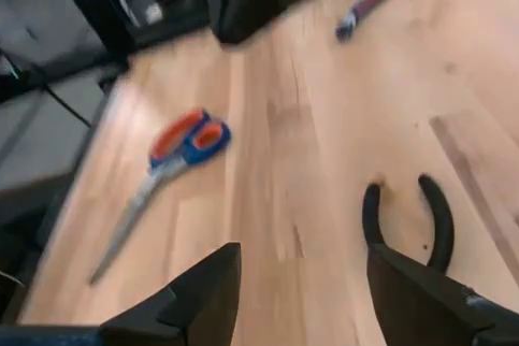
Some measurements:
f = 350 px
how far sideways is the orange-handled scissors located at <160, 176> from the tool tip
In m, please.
0.120m to the left.

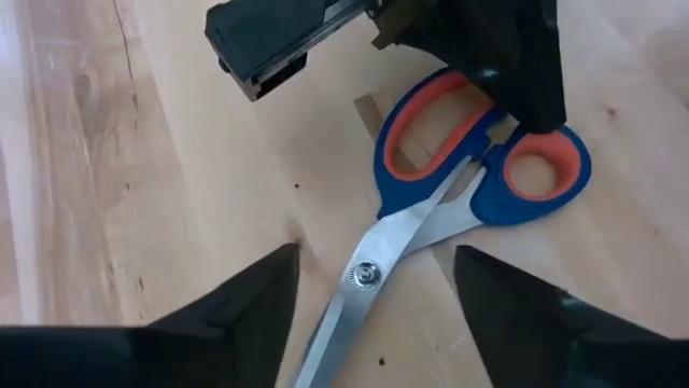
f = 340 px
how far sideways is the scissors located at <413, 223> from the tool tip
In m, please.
0.020m to the right.

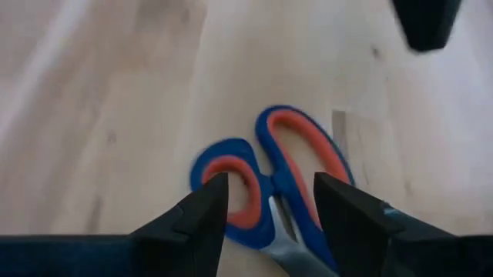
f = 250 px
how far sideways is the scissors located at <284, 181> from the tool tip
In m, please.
0.009m to the right.

